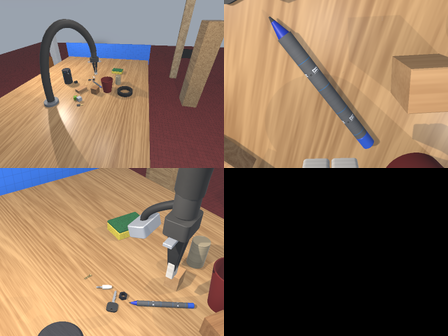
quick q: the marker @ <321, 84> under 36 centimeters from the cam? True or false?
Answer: true
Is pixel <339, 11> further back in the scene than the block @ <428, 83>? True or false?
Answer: true
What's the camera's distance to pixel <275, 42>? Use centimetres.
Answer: From the viewpoint of this photo, pixel <275, 42> is 16.0 centimeters away.
